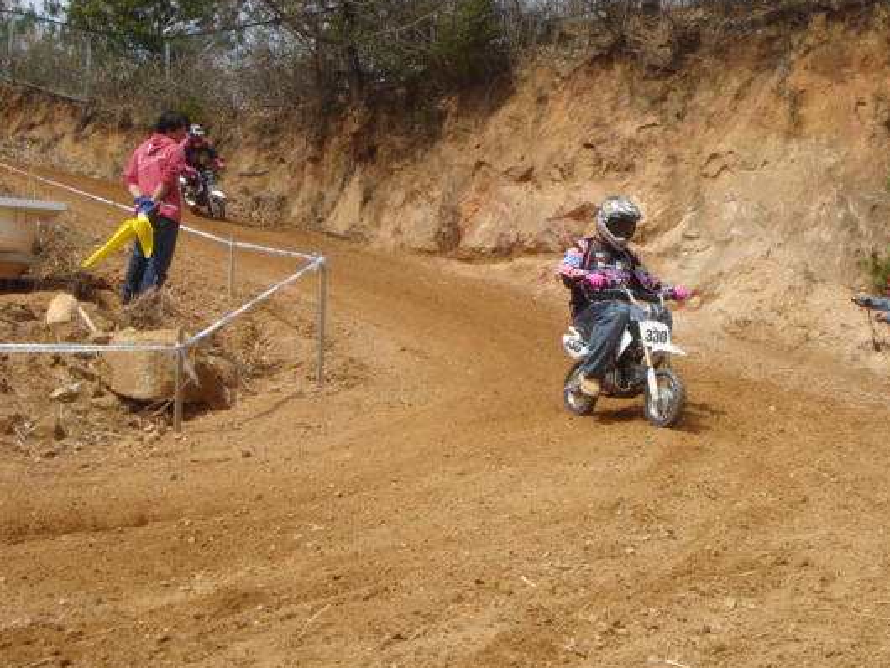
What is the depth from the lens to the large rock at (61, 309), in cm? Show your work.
Edges: (46, 309), (78, 309)
Real size parallel to the image plane ≈ 27.7 cm
Size in the image = 78 − 46 = 32 px
Focal length ≈ 990 px
Distance = focal length × real size / size in the image = 990 × 27.7 / 32 = 857.0 cm
